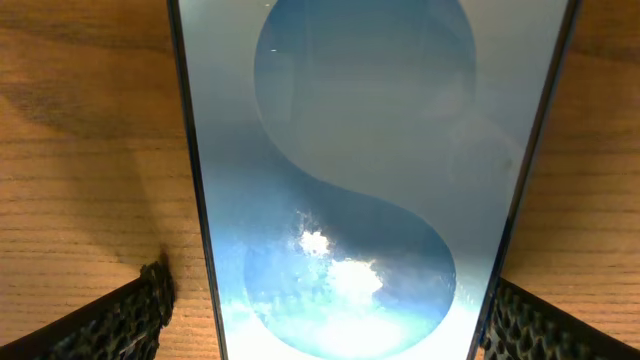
**Say the move that gets the fingers lined up with the phone near (349,150). Use centimetres. No need to be exact.**
1 to the right; 5 up

